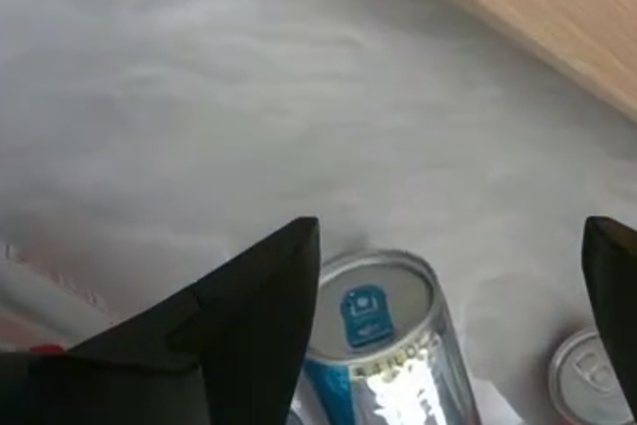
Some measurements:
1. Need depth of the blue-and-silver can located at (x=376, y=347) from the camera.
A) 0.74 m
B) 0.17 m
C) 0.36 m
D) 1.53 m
B
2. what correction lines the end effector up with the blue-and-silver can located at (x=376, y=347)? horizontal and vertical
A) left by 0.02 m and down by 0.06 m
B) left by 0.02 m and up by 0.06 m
A
